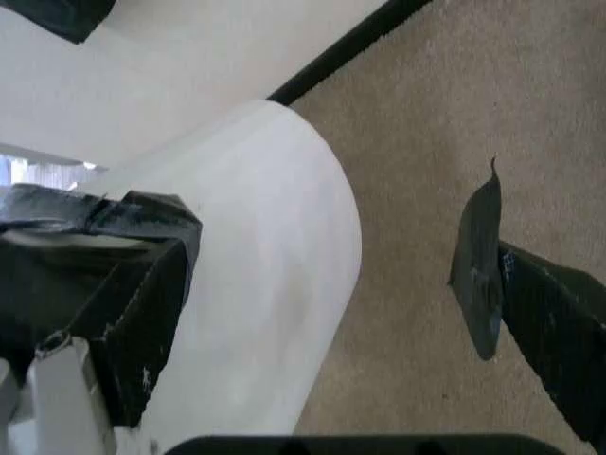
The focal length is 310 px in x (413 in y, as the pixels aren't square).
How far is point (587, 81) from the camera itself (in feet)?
1.35

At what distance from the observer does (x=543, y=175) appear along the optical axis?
17.09 inches

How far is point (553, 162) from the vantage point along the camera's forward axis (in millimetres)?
428

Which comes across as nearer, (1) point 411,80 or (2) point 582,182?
(2) point 582,182

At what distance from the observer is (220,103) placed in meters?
0.68

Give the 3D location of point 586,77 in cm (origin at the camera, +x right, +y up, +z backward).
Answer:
(39.2, 15.6, -41.3)

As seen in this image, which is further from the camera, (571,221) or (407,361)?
(407,361)

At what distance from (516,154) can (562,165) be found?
0.184 ft

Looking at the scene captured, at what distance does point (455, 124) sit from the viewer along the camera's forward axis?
1.668ft

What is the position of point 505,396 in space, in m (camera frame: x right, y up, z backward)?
(0.300, -0.182, -0.442)

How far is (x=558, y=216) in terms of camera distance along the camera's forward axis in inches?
16.59

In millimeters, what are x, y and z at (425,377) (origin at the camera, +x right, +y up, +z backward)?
(211, -184, -508)

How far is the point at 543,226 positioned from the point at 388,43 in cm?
35.4

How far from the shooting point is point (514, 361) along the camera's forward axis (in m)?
0.44

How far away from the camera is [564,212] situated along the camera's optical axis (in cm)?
41.7

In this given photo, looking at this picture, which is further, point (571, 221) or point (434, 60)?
point (434, 60)

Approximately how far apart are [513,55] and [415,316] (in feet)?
1.12

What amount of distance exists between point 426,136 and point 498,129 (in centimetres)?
10.8

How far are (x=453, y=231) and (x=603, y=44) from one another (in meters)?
0.26

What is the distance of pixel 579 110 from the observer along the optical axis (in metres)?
0.42

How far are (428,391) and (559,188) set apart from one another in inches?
11.71
